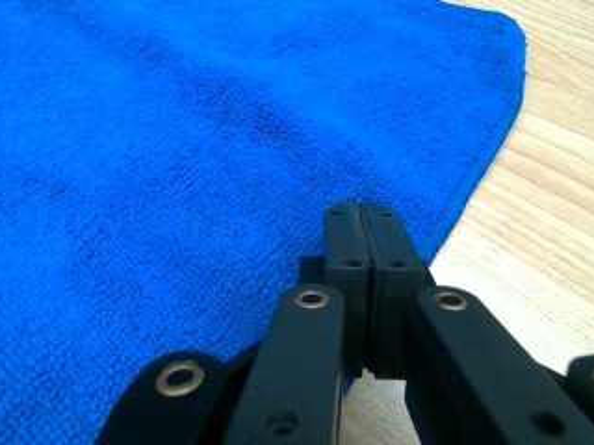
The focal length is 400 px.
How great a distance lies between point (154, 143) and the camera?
11.7 cm

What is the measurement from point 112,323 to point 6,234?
3.6 centimetres

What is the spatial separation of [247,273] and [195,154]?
0.132 feet

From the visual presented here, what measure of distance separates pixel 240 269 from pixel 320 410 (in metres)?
0.051

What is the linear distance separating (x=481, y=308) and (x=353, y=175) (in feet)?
0.177

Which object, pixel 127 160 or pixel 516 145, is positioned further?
pixel 516 145

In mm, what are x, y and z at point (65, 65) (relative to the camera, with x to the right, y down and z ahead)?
(-77, -52, 139)

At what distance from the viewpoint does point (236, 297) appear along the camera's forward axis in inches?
3.64

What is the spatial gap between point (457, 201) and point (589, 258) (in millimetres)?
44

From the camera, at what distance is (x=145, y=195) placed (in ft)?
0.344

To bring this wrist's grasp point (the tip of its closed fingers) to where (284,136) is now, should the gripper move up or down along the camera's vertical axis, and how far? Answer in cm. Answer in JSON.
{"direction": "up", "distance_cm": 3.4}

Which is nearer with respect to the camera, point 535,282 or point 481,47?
point 535,282

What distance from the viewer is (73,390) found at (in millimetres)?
84

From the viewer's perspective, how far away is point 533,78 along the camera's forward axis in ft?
0.506

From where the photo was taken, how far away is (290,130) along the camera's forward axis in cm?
13.2

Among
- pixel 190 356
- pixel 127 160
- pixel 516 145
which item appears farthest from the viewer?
pixel 516 145

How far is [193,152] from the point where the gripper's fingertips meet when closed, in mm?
52

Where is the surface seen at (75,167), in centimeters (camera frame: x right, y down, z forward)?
(-5.9, -1.5, 11.1)

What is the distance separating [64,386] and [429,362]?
72 millimetres

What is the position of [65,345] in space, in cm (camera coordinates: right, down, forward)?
(-4.8, 2.6, 8.8)

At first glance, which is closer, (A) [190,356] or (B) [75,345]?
(A) [190,356]

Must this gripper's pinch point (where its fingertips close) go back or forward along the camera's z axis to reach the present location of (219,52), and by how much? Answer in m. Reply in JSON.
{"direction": "forward", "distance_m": 0.038}

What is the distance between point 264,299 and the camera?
0.303ft

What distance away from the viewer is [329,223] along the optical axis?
3.66 inches

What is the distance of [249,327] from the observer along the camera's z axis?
90mm

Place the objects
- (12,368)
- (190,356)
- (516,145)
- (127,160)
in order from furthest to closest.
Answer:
(516,145)
(127,160)
(12,368)
(190,356)

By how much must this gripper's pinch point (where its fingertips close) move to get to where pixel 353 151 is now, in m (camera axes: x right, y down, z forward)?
(0.002, -0.029, 0.015)
